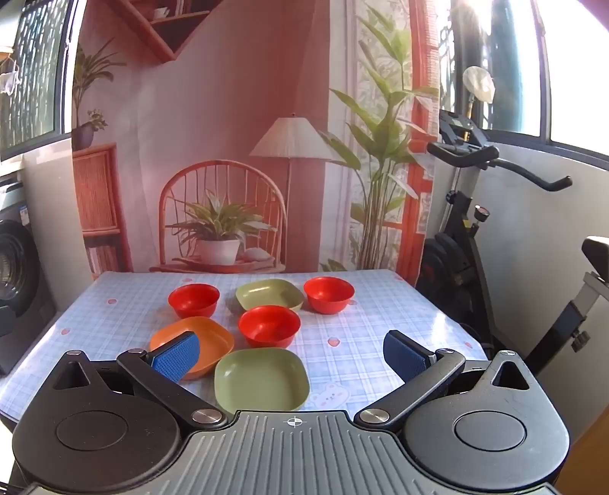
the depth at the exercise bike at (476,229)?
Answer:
0.821 metres
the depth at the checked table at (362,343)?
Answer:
0.559 metres
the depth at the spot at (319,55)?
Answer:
0.674 metres
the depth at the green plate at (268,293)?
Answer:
0.714 metres
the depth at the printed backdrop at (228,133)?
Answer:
0.759 metres
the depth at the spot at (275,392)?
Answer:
0.427 metres
